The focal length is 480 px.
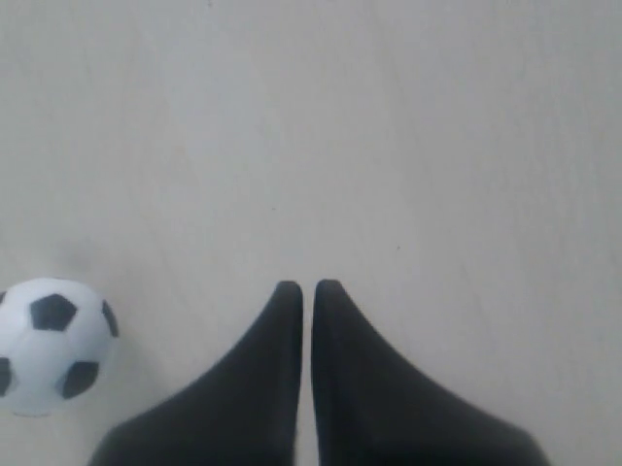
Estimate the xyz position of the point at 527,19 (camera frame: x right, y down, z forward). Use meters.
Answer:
(0.056, -0.050, 0.125)

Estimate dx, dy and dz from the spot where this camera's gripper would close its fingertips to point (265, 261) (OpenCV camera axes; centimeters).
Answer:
(-1.5, -1.7, 2.4)

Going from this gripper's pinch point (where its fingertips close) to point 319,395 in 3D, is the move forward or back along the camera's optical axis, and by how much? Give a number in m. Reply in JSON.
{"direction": "back", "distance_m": 0.018}

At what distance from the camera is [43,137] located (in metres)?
0.131

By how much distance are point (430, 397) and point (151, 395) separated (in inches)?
4.68

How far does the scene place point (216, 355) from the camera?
0.505 feet

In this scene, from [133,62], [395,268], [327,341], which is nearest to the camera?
[327,341]

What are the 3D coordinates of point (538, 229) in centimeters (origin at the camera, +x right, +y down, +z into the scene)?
(6.8, 0.5, 14.3)

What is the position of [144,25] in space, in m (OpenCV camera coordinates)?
(-0.042, -0.047, 0.123)

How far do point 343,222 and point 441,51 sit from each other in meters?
0.054

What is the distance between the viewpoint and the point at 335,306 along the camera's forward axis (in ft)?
0.327

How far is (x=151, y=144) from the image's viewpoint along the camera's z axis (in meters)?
0.132

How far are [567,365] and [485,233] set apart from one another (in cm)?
5.7

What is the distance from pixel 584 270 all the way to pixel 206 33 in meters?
0.130

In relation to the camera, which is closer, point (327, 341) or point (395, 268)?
point (327, 341)

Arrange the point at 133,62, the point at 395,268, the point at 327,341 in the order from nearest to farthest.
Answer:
1. the point at 327,341
2. the point at 133,62
3. the point at 395,268

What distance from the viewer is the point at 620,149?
0.447 ft

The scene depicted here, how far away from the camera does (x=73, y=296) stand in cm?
12.0

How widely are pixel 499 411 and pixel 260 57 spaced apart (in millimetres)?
138

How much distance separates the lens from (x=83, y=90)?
0.127m

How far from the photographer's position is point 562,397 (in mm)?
162

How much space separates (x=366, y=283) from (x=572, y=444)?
0.097 metres

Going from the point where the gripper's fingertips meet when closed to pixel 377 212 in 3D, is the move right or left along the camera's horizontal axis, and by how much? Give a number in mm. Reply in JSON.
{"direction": "right", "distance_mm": 18}

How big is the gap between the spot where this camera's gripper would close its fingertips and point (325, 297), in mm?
20

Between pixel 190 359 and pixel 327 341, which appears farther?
pixel 190 359

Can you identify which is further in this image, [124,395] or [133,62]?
[124,395]

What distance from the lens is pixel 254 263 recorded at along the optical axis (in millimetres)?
144
